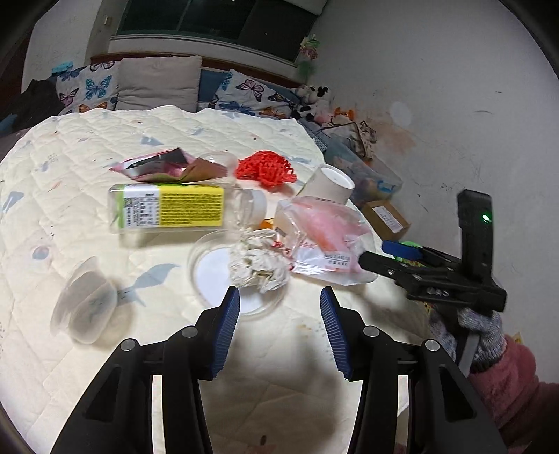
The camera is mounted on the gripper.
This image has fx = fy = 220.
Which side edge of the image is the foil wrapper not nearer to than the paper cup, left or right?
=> Right
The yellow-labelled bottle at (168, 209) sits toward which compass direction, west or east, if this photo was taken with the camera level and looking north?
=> West
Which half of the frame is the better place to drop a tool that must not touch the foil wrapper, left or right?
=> Right
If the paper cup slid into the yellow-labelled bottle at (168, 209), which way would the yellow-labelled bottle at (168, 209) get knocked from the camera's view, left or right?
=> Left
